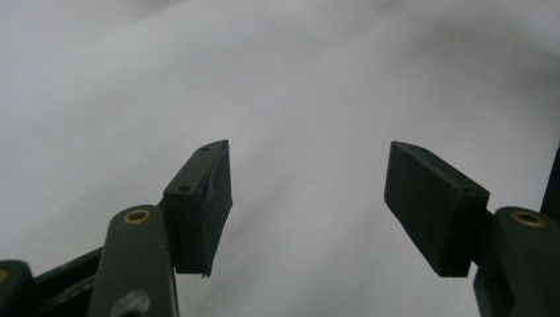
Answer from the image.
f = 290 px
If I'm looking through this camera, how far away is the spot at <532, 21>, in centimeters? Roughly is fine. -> 31 centimeters
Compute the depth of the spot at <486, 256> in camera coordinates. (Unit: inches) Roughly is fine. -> 3 inches
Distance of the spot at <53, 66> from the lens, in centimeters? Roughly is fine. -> 16 centimeters
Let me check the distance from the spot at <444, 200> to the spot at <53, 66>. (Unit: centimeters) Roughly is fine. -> 20 centimeters
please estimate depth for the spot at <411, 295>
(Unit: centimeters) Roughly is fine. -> 16 centimeters
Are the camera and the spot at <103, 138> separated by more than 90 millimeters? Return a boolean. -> true
